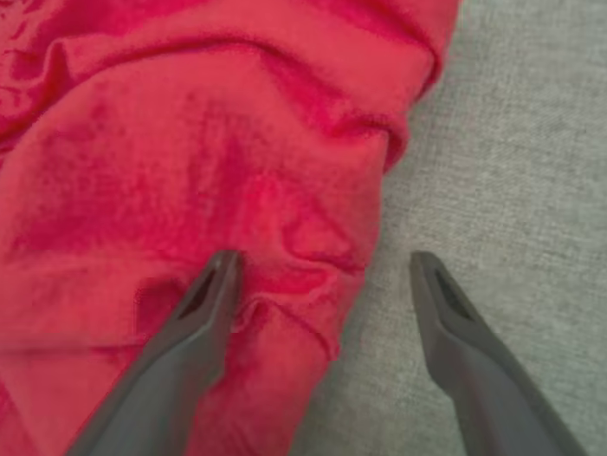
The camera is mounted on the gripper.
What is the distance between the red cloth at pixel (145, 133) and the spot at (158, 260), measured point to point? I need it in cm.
3.0 centimeters.
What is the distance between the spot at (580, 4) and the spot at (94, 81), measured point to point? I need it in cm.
13.4 centimeters.
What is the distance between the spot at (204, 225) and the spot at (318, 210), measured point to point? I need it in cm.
2.8 centimeters.
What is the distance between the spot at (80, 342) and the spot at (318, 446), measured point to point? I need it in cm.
6.5 centimeters.
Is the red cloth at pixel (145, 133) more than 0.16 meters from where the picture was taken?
No.
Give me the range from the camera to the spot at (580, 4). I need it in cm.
12.1 centimeters.
